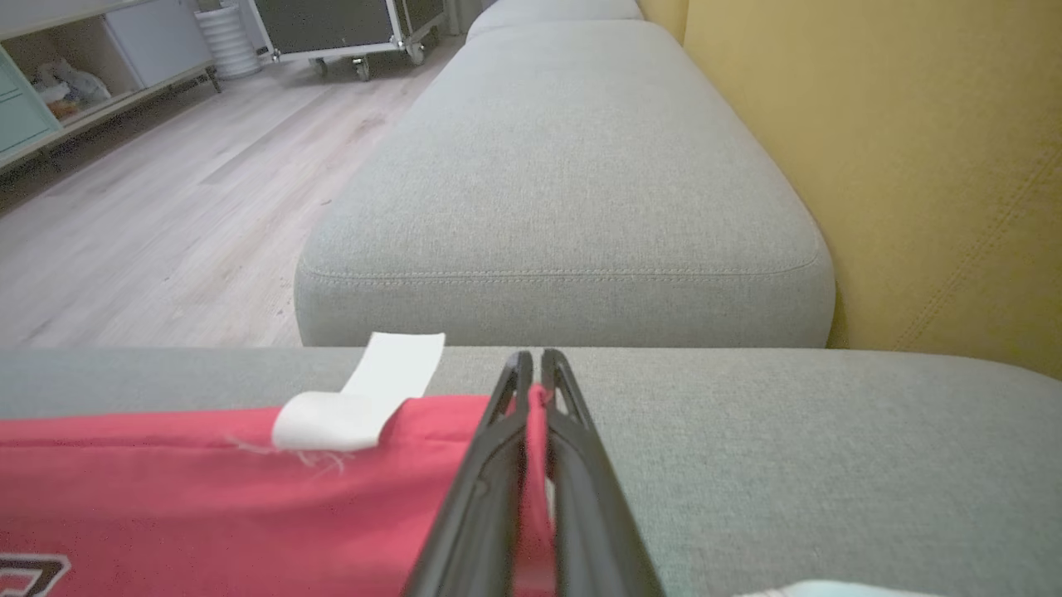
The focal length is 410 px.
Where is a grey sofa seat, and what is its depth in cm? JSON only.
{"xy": [569, 210], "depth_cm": 40.3}
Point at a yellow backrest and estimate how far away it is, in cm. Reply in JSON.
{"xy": [893, 94], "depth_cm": 33.9}
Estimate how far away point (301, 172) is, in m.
1.38
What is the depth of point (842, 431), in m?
0.21
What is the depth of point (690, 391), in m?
0.24
